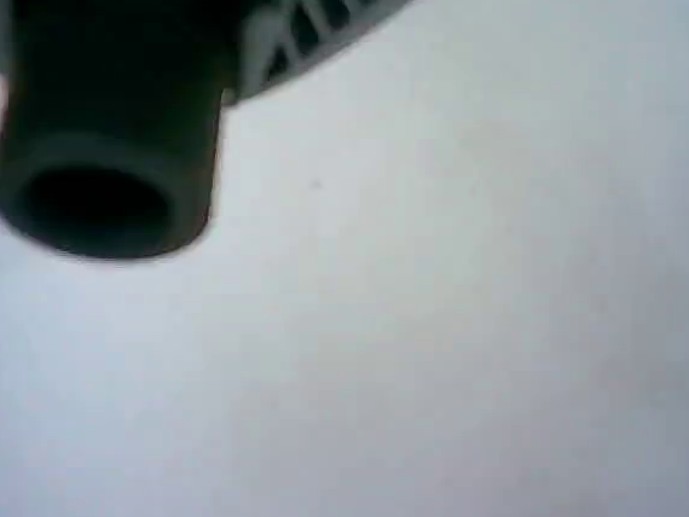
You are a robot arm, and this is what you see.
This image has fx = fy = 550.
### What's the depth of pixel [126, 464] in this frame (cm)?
26.5 cm.

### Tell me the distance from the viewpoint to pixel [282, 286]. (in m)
0.229 m.

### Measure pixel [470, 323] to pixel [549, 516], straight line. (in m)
0.094 m.

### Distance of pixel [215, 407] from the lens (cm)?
24.9 cm.

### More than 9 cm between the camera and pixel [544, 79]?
Yes.

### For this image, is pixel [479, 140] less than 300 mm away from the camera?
Yes.

